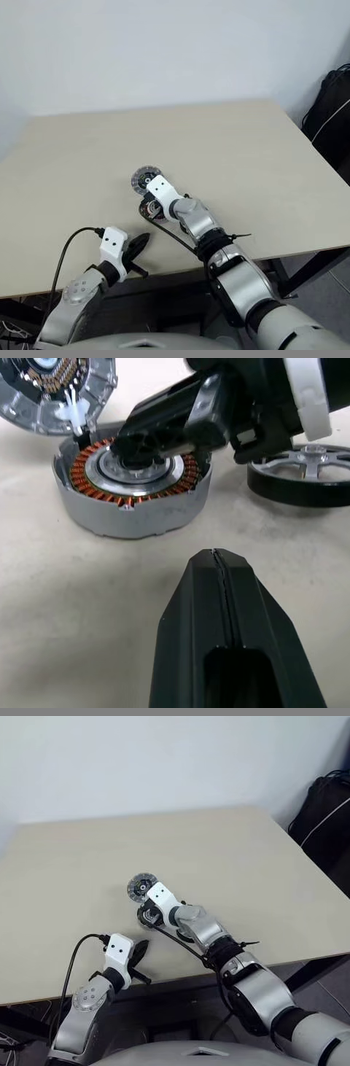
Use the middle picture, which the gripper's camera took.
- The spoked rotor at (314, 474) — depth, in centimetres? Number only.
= 17.1
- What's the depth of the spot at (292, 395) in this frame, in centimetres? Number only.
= 10.9
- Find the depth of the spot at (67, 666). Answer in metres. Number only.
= 0.115
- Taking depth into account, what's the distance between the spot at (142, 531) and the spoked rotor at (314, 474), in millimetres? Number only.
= 110
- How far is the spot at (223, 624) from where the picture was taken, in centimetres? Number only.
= 6.1
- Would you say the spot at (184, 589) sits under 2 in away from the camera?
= no
